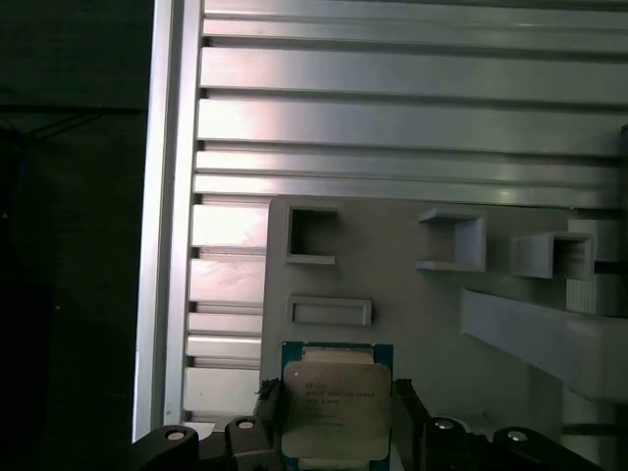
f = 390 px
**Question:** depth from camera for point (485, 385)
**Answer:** 277 millimeters

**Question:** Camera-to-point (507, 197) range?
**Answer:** 288 millimeters

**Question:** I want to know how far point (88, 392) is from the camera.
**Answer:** 1104 millimeters

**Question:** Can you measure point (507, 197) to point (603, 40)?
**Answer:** 141 millimeters

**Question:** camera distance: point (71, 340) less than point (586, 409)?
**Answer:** no

